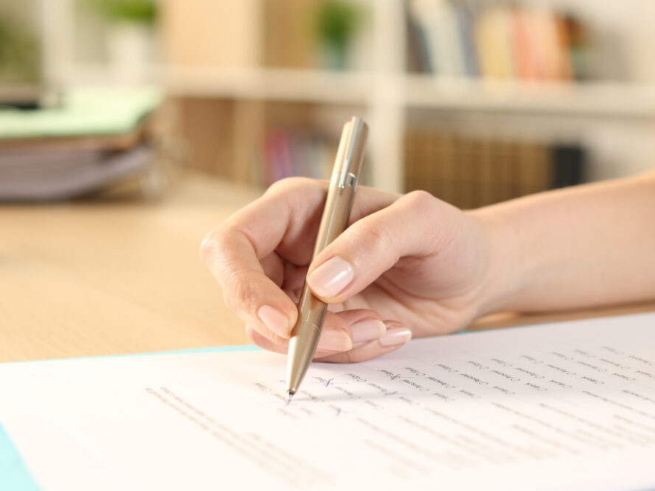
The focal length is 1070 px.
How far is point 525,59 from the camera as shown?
295 centimetres

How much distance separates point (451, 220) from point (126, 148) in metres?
0.72

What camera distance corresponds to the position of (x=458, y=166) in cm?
311

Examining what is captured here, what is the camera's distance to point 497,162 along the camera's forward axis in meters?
3.02

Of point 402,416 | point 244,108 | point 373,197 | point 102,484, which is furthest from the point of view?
point 244,108

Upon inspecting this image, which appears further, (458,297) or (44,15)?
(44,15)

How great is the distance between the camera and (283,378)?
570 mm

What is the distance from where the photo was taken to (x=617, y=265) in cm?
77

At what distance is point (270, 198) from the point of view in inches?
26.9

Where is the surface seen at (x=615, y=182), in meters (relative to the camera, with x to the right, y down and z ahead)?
(0.22, -0.05, 0.82)

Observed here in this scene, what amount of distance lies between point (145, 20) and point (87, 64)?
0.49m

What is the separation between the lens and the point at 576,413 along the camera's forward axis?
0.49 metres

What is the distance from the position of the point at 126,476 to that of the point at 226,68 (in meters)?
3.44

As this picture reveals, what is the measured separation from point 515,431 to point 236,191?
40.3 inches

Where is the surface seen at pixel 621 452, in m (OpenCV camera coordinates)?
(0.12, 0.09, 0.44)

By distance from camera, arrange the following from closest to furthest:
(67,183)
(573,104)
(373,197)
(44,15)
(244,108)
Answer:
(373,197)
(67,183)
(573,104)
(244,108)
(44,15)

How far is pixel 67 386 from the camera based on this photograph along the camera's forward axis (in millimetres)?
551

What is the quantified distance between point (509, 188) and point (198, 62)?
4.55ft

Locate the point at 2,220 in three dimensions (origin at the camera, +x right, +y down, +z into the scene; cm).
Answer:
(-35, -3, 118)

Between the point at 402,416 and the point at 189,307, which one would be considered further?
the point at 189,307

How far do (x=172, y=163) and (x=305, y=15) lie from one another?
7.31 ft

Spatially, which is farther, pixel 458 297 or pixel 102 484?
pixel 458 297

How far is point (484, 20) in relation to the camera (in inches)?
118
